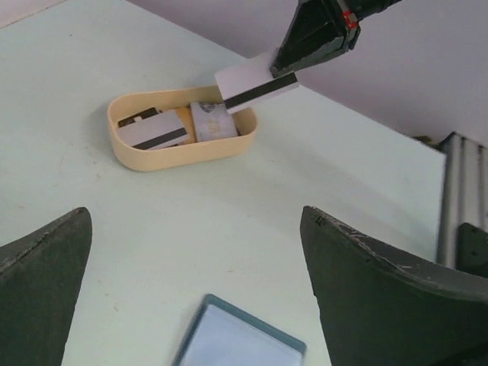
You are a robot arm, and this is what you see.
Horizontally, the beige tray at (141, 160) is offset from the gripper to the left.
The image puts the beige tray at (141, 160) at a depth of 410 mm.
